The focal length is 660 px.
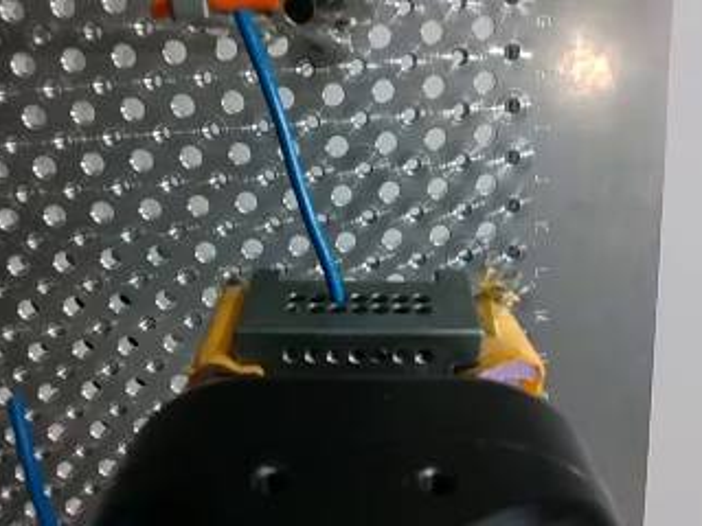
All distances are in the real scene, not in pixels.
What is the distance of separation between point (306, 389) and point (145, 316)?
22.1 cm

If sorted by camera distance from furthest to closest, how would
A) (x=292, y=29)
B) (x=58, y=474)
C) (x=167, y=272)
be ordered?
(x=58, y=474) → (x=167, y=272) → (x=292, y=29)

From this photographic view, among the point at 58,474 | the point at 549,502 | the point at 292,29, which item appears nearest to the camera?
the point at 549,502

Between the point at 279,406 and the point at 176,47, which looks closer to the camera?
the point at 279,406

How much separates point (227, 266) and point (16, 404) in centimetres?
11.7

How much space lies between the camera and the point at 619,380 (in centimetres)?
29.5

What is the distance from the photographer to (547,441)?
0.08m

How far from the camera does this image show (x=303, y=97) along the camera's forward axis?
26.3 centimetres

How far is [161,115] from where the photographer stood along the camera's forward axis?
0.871ft

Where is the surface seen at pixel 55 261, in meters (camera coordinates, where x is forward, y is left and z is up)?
(0.283, 0.126, 0.000)

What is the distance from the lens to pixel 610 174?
0.27m

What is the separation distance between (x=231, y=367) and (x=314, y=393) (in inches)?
1.40

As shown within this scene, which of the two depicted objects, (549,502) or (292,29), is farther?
(292,29)

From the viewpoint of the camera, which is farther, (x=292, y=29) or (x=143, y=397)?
(x=143, y=397)

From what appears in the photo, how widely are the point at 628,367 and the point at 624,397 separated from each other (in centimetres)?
1.5

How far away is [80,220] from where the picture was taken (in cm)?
27.8

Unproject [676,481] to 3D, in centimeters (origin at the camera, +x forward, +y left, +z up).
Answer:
(31.9, -15.9, -10.6)

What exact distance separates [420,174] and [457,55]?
48 millimetres

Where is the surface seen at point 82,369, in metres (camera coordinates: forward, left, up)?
(0.296, 0.121, -0.048)

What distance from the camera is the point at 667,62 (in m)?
0.26

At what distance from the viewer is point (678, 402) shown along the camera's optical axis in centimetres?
30.7

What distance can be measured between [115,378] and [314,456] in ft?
0.81

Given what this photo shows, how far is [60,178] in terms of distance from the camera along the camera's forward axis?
27.3cm
